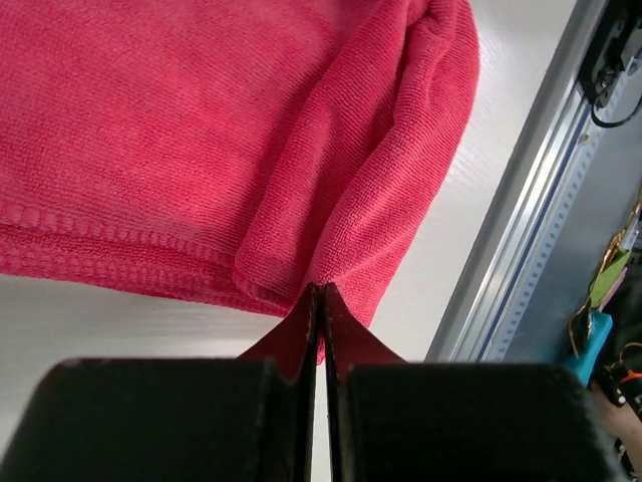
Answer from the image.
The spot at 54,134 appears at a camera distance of 100 millimetres.
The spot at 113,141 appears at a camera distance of 110 millimetres.
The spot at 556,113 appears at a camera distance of 331 millimetres.
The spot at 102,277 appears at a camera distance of 119 millimetres.
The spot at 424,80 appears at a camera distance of 149 millimetres.
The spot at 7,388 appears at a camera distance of 126 millimetres.
